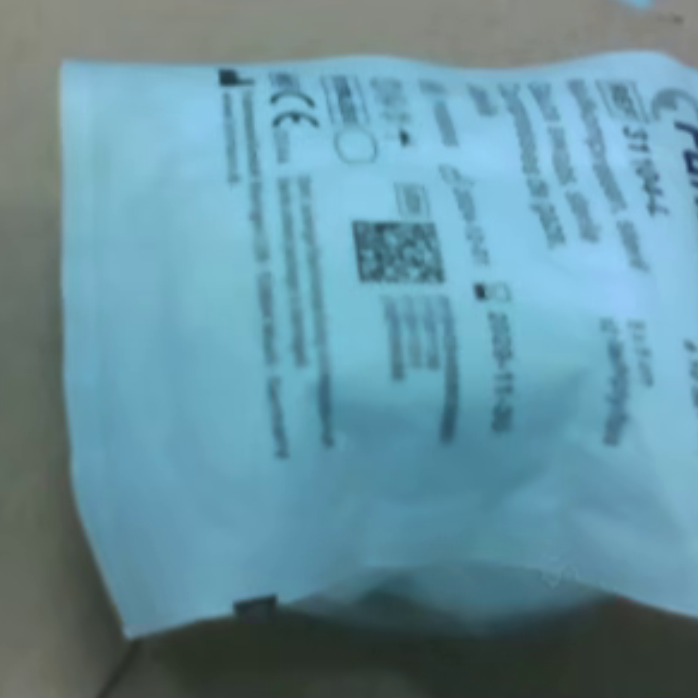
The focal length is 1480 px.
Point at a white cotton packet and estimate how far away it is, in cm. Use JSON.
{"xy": [428, 341], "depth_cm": 13.7}
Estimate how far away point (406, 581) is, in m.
0.14
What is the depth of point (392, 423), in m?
0.14
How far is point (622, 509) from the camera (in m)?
0.14
